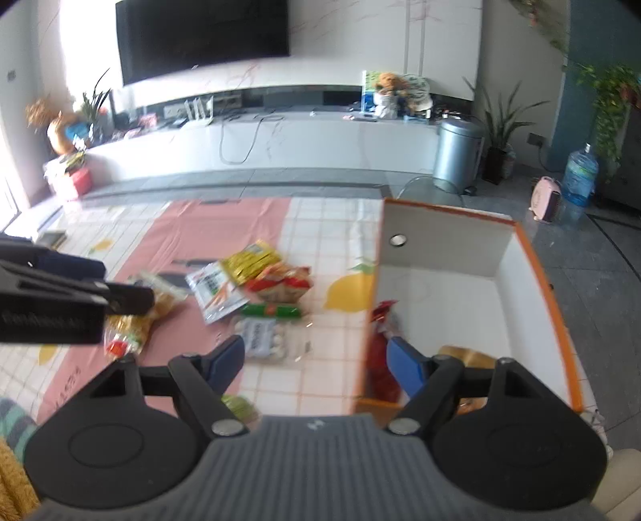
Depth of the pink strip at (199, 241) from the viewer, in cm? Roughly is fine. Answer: 54 cm, roughly.
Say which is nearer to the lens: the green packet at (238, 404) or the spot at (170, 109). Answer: The green packet at (238, 404) is in front.
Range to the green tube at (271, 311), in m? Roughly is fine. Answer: Roughly 0.39 m.
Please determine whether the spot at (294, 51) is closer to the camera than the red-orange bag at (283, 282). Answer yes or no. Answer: no
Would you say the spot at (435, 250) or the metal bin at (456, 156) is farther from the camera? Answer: The metal bin at (456, 156).
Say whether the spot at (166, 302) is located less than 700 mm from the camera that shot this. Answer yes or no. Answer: yes
